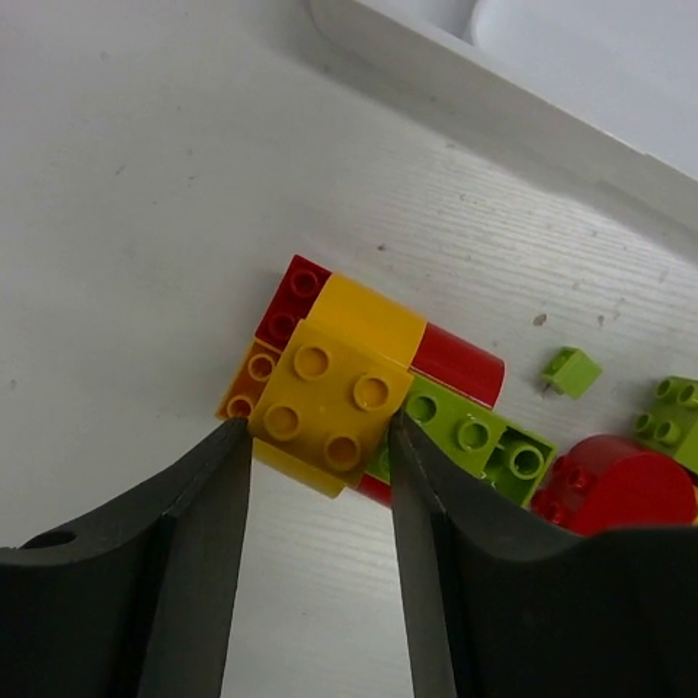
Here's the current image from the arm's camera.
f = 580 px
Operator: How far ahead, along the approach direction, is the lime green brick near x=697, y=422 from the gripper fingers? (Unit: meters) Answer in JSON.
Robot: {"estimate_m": 0.030}
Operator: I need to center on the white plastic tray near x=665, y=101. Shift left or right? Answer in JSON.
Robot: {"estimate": "right"}
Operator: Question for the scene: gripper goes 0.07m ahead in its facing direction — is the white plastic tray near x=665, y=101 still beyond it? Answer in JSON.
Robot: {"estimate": true}
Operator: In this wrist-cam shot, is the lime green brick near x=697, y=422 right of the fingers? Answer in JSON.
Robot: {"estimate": true}
